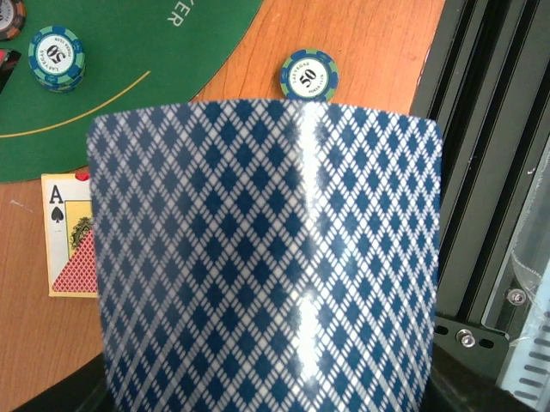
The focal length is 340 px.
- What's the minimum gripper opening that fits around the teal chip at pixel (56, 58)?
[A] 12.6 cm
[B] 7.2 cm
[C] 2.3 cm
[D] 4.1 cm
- D
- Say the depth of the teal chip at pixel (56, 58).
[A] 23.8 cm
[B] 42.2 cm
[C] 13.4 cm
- A
